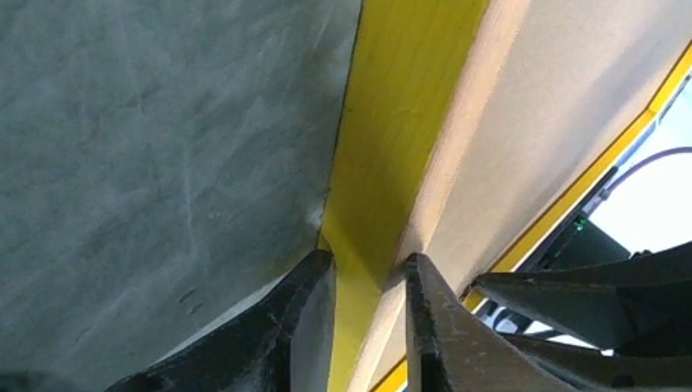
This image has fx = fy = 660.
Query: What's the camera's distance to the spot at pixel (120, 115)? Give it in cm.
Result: 7.7 centimetres
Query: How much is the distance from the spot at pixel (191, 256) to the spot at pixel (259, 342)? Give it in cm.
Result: 2.6 centimetres
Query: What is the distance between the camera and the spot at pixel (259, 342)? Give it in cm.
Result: 9.2 centimetres
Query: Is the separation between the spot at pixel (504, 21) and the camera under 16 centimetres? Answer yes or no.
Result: yes
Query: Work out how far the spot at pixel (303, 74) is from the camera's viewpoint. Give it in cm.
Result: 10.1 centimetres
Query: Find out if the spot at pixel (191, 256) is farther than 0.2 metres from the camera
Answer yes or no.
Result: no
